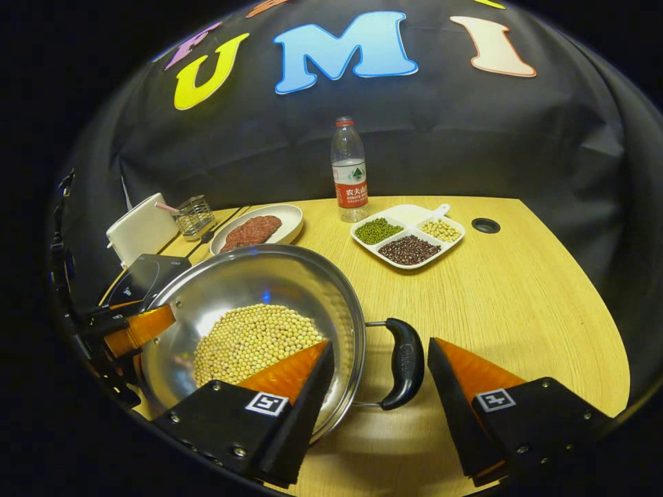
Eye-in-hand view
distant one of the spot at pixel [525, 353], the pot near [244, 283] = pot near [244, 283]
